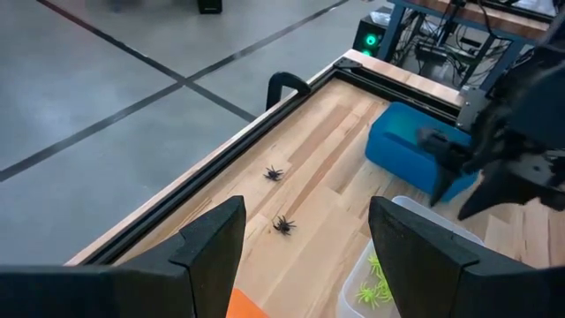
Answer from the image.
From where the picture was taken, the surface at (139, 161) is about 1.57 meters away.
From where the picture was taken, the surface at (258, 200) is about 0.45 meters away.
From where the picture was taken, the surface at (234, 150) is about 0.50 meters away.
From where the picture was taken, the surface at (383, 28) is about 2.01 meters away.
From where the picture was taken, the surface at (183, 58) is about 2.41 meters away.
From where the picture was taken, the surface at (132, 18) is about 2.82 meters away.
